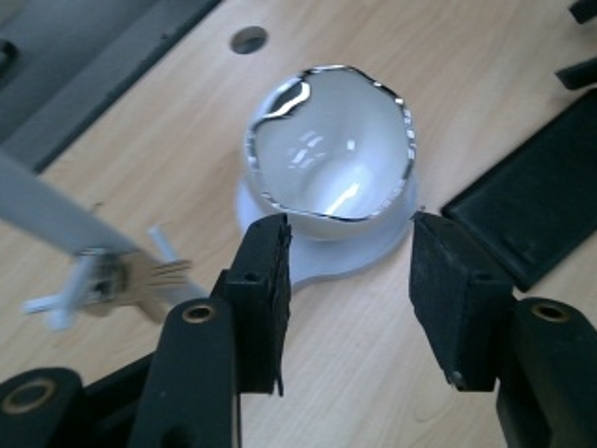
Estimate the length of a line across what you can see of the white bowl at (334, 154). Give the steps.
Actual span ≈ 11.8 cm
Opposite edges: (263, 105), (398, 199)
Apparent span = √((398 - 263)² + (199 - 105)²) = 165 px
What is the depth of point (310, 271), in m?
0.343
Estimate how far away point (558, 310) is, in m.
0.069
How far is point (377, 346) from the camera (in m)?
0.319
